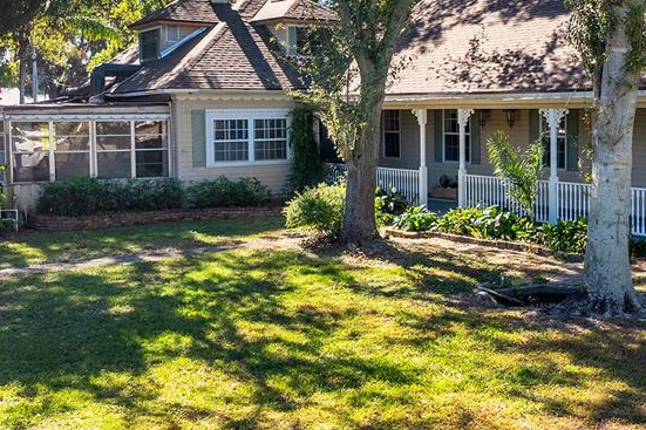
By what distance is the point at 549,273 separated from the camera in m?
13.9

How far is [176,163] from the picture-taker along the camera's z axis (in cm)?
2256

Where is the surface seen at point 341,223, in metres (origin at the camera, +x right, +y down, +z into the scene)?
(0.37, 0.15, 16.91)

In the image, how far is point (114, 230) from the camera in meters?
20.1

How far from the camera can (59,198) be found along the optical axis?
20687 mm

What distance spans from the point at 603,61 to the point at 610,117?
759 millimetres

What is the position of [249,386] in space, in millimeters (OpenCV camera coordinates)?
(-723, 1698, 8984)

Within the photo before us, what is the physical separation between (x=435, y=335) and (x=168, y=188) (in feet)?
41.4

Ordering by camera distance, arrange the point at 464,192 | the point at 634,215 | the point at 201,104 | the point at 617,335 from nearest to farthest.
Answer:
the point at 617,335
the point at 634,215
the point at 464,192
the point at 201,104

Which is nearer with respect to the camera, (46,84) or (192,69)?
(192,69)

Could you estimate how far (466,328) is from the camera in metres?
10.8

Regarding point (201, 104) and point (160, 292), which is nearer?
point (160, 292)

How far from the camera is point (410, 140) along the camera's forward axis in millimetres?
23199

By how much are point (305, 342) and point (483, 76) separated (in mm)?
10061

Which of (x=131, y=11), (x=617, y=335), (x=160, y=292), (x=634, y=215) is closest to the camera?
(x=617, y=335)

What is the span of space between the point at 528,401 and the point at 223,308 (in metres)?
5.19

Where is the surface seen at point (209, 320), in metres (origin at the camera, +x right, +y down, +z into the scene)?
(-1.45, 1.35, 11.63)

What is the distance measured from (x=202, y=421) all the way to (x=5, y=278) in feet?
26.0

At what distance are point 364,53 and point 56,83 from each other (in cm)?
5112

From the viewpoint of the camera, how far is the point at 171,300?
42.0 ft

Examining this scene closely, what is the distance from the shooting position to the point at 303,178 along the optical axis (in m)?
23.6

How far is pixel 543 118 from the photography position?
1854 centimetres

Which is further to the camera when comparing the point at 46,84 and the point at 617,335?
the point at 46,84
